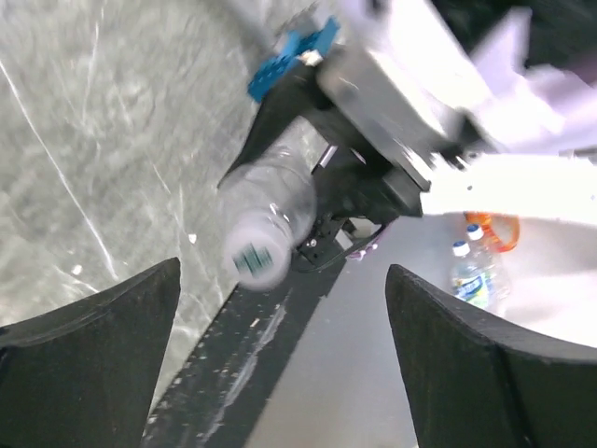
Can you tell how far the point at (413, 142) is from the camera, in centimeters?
Close to 12.4 centimeters.
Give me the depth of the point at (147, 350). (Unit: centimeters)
11.6 centimeters, roughly.
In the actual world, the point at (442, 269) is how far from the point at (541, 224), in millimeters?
Approximately 311 millimeters.
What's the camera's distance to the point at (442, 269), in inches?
It's roughly 28.6 inches from the lens.
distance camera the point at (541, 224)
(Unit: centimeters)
Somewhere near 83.7 centimeters.
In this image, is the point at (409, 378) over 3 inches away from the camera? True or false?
true
